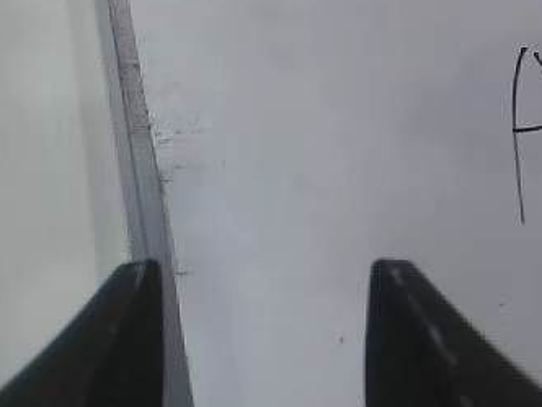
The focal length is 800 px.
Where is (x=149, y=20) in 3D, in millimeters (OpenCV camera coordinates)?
(-65, -97, 417)

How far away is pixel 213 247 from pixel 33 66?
13.8 cm

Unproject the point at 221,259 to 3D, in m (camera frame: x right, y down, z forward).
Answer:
(-0.022, 0.024, 0.359)

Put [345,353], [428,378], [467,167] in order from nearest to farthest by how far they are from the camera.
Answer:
1. [428,378]
2. [345,353]
3. [467,167]

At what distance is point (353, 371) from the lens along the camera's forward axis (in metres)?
0.344

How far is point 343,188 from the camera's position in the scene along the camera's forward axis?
38.2 cm

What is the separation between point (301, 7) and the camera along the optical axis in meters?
0.432

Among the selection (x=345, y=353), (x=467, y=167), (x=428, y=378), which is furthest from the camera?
(x=467, y=167)

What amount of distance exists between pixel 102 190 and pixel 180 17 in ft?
0.354

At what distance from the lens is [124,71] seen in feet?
1.318

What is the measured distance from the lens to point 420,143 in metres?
0.398

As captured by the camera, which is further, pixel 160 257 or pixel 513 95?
pixel 513 95

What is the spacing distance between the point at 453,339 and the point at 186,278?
265mm

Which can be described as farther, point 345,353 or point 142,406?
point 345,353

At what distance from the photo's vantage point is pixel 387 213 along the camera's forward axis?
0.378 m

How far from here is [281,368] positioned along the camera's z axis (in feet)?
1.118

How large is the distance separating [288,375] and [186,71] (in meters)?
0.159

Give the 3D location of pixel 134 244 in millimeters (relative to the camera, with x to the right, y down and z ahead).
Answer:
(-61, 18, 360)

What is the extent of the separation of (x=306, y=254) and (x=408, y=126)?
8.9cm

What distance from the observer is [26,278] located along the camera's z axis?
0.353 meters

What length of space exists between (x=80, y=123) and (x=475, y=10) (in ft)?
0.741

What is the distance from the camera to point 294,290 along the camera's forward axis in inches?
14.03
